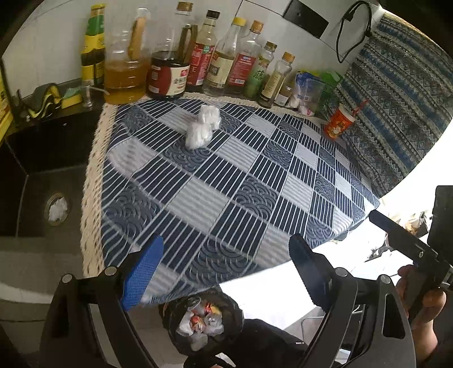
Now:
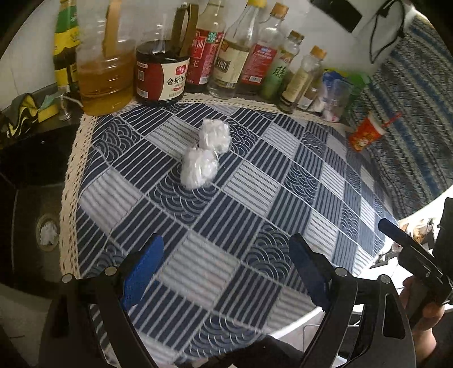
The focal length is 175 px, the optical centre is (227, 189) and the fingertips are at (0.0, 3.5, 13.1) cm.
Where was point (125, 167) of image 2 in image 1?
[143, 136]
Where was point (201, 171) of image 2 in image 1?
[201, 135]
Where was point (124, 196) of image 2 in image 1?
[143, 154]
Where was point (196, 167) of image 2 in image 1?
[197, 131]
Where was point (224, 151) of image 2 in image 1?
[216, 128]
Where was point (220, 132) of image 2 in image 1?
[213, 113]
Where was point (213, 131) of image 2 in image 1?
[208, 113]
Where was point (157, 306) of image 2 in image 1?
[164, 230]
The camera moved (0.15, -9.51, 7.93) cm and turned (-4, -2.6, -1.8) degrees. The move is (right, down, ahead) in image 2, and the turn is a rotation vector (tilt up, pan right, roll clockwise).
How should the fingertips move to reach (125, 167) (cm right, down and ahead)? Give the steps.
In image 1: (143, 136)
Lens distortion: too large to triangulate
Estimated depth ≈ 21.9 cm
Right of the camera ≈ -14.5 cm
Down from the camera ≈ -3.2 cm
Offset = (right, down, depth) - fingertips = (-14.5, -3.2, 21.9) - (0.0, 3.5, 13.1) = (-14.5, -6.7, 8.8) cm
If I closed now, would that point be between the fingertips? no
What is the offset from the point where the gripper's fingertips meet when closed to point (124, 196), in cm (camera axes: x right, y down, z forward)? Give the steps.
In image 1: (143, 154)
Lens distortion: too large to triangulate
Estimated depth ≈ 20.1 cm
Right of the camera ≈ -13.4 cm
Down from the camera ≈ 1.0 cm
Offset = (right, down, depth) - fingertips = (-13.4, 1.0, 20.1) - (0.0, 3.5, 13.1) = (-13.4, -2.5, 7.0) cm
If I closed now, would that point be between the fingertips? no
